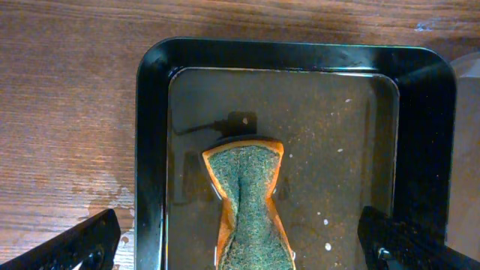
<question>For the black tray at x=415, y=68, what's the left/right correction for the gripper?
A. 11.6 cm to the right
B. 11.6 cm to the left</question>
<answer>A</answer>
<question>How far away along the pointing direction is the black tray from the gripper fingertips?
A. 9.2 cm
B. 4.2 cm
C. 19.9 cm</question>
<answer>A</answer>
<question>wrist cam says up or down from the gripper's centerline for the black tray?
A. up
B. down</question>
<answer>A</answer>
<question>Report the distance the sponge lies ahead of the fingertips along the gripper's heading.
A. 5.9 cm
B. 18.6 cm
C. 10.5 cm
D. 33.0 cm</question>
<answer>A</answer>
